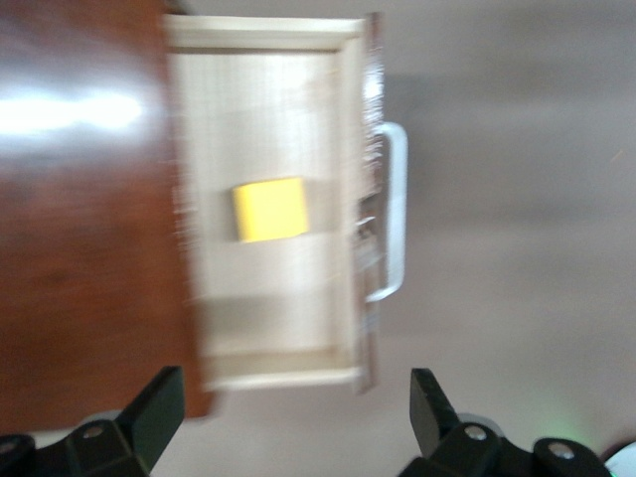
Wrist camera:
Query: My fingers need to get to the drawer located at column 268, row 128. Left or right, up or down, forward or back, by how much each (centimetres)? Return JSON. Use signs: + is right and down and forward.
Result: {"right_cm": -4, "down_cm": -15, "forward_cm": 21}
